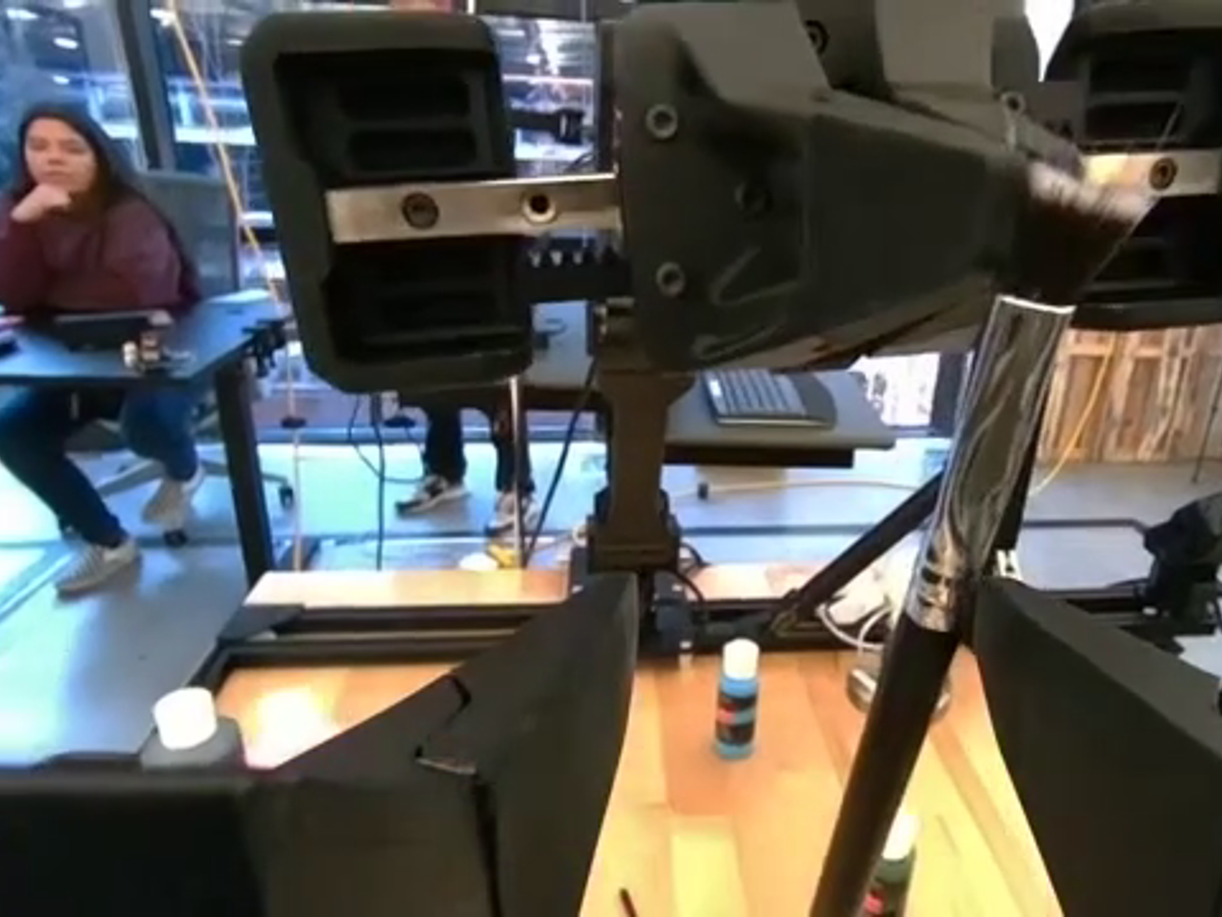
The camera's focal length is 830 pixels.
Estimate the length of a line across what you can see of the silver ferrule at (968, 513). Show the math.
Real size ≈ 4.6 cm
Edge pixels: (934, 627), (1032, 303)
Size in pixels = √((1032 − 934)² + (627 − 303)²) = 338 px
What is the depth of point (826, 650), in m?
0.84
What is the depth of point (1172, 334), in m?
3.78
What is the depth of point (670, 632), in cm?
81.0
